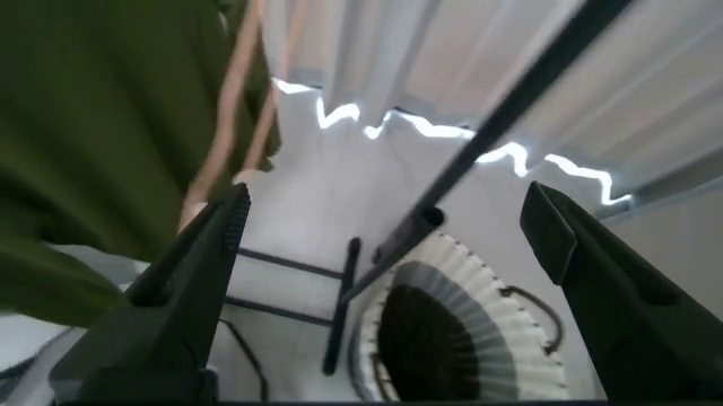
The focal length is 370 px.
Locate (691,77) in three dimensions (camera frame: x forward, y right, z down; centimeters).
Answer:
(96.3, 88.9, -33.5)

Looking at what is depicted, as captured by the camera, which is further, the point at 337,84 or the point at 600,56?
the point at 337,84

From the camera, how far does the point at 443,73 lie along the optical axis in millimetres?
1162

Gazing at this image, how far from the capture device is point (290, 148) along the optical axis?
1.274 meters

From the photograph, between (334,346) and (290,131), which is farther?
(290,131)

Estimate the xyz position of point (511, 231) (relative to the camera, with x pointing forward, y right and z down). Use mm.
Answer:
(1326, 552, 106)

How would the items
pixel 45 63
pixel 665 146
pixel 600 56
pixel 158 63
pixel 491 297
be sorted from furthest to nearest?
1. pixel 665 146
2. pixel 600 56
3. pixel 491 297
4. pixel 158 63
5. pixel 45 63

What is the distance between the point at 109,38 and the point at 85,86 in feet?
0.179

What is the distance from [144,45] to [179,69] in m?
0.066

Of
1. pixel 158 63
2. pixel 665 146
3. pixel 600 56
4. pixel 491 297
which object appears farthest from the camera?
pixel 665 146

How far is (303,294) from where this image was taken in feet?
3.564

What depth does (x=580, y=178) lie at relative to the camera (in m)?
1.447

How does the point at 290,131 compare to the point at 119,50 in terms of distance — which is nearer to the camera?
the point at 119,50

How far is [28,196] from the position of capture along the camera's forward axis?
1.181ft

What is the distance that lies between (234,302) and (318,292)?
240 mm

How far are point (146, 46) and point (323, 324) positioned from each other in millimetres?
851

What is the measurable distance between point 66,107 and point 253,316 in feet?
2.629

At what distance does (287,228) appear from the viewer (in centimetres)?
116.0

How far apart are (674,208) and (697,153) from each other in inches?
8.45

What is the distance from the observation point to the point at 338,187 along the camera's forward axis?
4.146ft

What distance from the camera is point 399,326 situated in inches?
42.32

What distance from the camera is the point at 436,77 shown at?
118.5cm

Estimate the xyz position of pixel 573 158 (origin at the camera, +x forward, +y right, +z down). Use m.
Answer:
(1.393, 0.821, -0.169)
